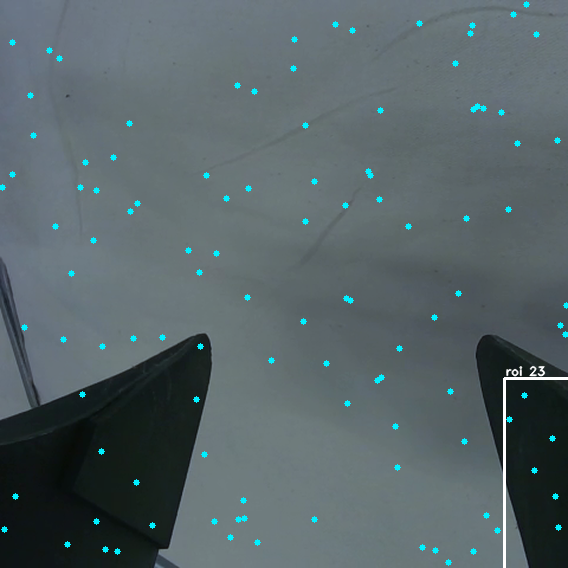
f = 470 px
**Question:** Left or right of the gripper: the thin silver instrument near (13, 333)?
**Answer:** left

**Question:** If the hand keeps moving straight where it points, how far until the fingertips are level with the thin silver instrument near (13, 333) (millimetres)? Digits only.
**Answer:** 111

